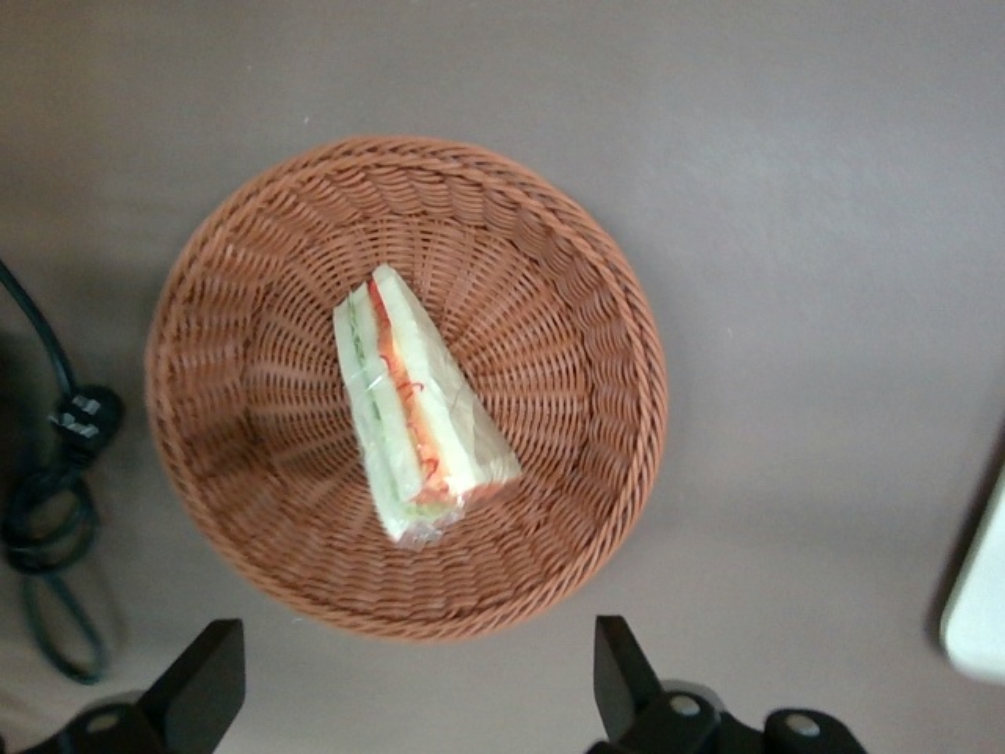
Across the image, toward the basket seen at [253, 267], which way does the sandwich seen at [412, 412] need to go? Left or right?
left
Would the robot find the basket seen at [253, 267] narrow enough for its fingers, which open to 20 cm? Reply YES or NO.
NO
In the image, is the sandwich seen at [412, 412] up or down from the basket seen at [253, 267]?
down
